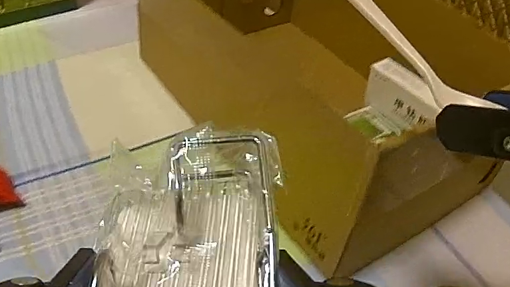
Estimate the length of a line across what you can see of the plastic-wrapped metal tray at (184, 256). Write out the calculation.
Physical size ≈ 5.1 cm
Edge pixels: (99, 234), (276, 237)
Apparent size = √((276 - 99)² + (237 - 234)²) = 177 px
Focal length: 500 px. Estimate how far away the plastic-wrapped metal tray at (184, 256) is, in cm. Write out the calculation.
Depth = focal length · physical size / apparent size = 500 · 5.1 / 177 = 14.4 cm
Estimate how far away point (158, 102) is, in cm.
48.3
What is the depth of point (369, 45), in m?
0.499
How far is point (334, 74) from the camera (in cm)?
52.7
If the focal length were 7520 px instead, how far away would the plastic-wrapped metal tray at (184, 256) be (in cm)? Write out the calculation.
Depth = focal length · physical size / apparent size = 7520 · 5.1 / 177 = 216.7 cm
